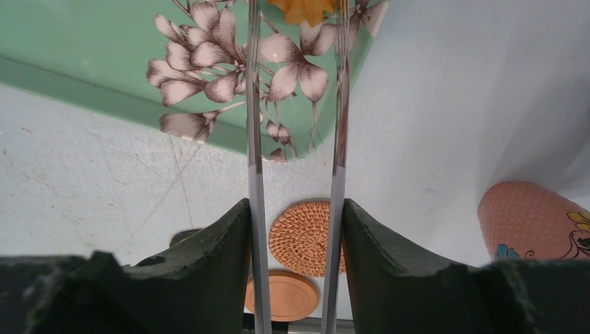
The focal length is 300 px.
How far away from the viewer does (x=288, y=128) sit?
0.229m

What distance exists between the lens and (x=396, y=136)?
233 mm

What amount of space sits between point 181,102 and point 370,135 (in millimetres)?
145

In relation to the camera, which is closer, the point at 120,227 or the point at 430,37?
the point at 430,37

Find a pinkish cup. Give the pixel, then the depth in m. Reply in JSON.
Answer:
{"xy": [529, 216], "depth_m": 0.208}

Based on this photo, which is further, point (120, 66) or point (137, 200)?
point (137, 200)

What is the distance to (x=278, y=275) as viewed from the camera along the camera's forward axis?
325 mm

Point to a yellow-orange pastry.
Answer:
[306, 8]

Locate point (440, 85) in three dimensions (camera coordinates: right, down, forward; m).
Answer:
(0.101, -0.058, 0.210)

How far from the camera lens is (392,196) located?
26.6cm

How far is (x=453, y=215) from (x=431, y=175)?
0.054m

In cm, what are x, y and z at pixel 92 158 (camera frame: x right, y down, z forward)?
(-17.8, -0.7, 25.7)

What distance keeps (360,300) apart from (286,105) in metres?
0.154

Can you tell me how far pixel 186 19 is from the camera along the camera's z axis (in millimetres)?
189

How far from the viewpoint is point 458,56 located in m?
0.199

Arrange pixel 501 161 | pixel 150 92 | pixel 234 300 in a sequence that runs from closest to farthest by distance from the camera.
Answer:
pixel 234 300 < pixel 150 92 < pixel 501 161

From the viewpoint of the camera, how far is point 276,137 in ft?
0.767

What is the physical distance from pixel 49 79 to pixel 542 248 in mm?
351

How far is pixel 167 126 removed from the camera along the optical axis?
21.8 cm
